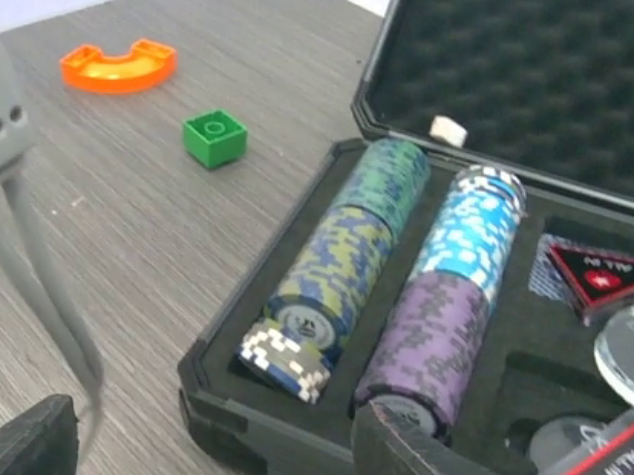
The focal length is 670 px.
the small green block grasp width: 4.1 cm.
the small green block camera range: 43.8 cm.
